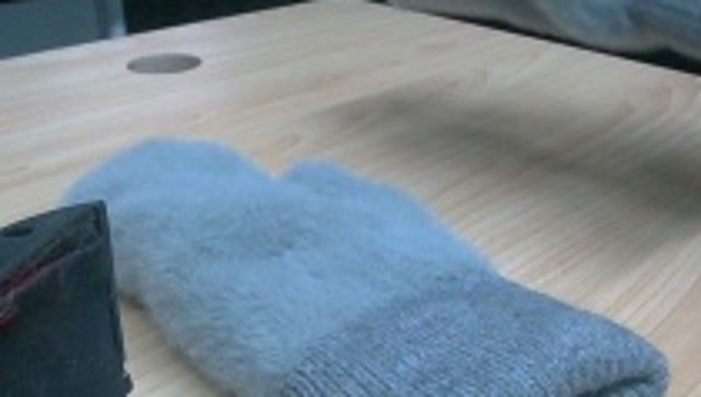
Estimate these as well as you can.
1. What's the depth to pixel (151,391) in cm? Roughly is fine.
Depth: 21 cm.
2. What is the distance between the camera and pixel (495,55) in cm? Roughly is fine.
About 54 cm.
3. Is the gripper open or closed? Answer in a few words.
Can't tell from this view
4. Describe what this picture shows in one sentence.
A fuzzy grey-blue mitten with a ribbed knit cuff lies on a light wood-grain tabletop, with part of a dark object at the left edge.
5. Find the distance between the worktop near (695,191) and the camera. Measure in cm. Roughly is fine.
Depth: 33 cm.
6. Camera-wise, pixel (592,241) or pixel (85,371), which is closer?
Pixel (85,371) is closest.
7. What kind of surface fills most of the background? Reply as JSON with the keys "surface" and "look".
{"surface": "tabletop", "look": "light wood grain"}
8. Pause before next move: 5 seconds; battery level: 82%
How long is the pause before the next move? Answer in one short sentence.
The pause is 5 seconds.
